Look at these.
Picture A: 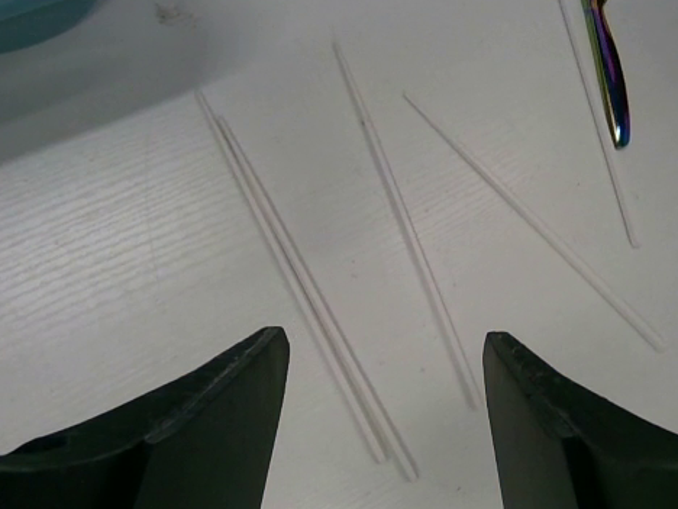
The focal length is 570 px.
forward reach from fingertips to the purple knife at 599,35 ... 27.8 cm
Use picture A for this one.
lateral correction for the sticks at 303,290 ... Left: 5.3 cm
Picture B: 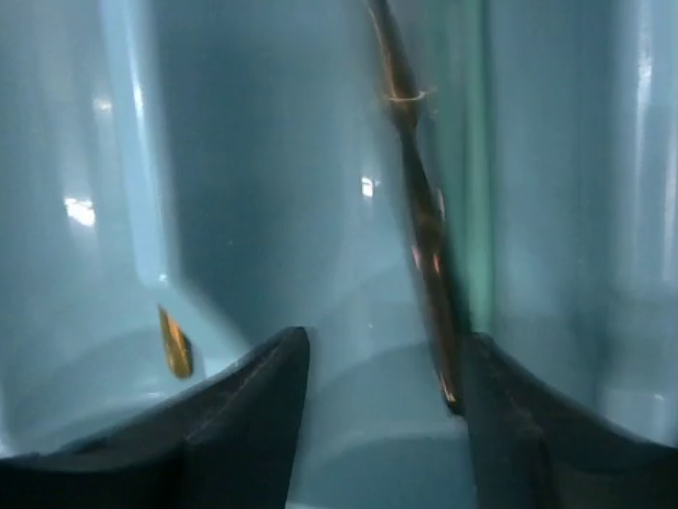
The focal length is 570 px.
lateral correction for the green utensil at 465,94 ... Right
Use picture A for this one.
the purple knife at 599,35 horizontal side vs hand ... Right
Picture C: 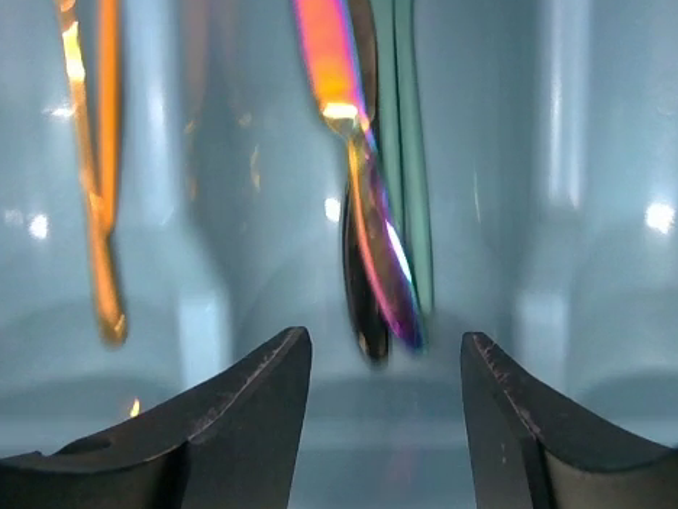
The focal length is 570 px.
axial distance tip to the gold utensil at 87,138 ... 9.9 cm
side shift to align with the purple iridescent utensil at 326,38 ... Left: 2.5 cm
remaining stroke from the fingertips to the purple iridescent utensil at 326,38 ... 12.3 cm
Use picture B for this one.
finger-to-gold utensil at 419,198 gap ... 5.7 cm
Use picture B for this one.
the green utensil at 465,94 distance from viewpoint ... 17.4 cm
